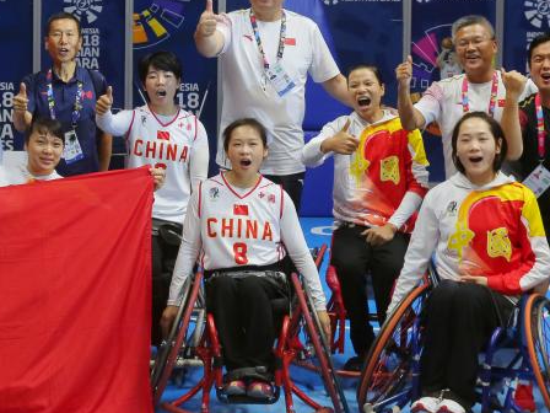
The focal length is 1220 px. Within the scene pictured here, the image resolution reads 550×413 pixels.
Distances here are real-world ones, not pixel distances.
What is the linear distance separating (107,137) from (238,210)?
124 centimetres

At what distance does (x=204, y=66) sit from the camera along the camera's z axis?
12.0 m

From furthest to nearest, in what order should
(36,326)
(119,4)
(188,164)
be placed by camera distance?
(119,4), (188,164), (36,326)

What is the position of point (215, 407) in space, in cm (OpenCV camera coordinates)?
(-27, 90, 556)

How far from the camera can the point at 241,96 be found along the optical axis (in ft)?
20.0

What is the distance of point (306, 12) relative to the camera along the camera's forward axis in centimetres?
996

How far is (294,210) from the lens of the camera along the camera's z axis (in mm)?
5426

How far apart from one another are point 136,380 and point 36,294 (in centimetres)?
58

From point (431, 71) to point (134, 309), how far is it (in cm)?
741

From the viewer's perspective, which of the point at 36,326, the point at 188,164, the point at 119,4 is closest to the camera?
the point at 36,326

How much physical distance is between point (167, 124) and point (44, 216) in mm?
1124

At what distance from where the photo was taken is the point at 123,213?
5150mm

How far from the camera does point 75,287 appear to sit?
505 centimetres

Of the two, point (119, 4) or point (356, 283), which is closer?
point (356, 283)

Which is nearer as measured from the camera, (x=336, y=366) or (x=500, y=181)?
(x=500, y=181)

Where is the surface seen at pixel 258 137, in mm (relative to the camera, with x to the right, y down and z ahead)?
(-73, -302, 5343)

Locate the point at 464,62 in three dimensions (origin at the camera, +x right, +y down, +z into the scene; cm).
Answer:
(89, -68, 585)

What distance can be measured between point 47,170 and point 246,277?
1170mm

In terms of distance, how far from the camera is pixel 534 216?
5203 mm

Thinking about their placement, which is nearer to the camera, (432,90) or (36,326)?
(36,326)

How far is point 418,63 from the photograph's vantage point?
12024mm

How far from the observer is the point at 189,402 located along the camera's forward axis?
18.5ft

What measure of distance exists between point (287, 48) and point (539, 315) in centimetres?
187
